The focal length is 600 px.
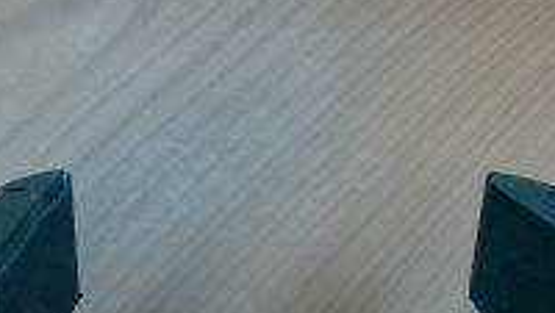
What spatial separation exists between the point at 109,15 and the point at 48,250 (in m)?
0.084

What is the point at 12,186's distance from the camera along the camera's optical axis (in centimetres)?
8.6

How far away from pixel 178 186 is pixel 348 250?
0.131 feet

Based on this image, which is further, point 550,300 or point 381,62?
point 381,62

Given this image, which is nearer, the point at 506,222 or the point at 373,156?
the point at 506,222

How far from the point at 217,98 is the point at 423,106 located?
51mm

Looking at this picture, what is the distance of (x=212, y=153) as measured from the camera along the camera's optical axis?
0.137m

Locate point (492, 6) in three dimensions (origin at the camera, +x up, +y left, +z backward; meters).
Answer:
(0.040, -0.057, -0.169)

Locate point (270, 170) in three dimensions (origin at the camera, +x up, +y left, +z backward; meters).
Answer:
(-0.003, 0.002, -0.138)

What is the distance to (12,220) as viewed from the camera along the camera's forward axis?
0.075 m

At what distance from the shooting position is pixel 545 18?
6.73 inches

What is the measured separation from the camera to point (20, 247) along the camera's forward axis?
0.071 m

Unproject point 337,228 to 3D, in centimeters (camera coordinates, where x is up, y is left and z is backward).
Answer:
(-1.6, -1.3, -13.6)

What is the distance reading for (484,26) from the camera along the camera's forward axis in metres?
0.166

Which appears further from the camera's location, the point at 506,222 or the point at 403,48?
the point at 403,48

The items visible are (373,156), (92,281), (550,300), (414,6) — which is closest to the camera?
(550,300)

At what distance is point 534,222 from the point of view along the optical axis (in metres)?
0.088

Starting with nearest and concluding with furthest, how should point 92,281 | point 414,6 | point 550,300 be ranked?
1. point 550,300
2. point 92,281
3. point 414,6

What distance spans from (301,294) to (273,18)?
0.233 ft

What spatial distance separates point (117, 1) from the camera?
0.150 meters

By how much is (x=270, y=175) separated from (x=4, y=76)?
67mm

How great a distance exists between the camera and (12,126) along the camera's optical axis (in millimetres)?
132

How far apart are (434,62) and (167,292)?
89 millimetres
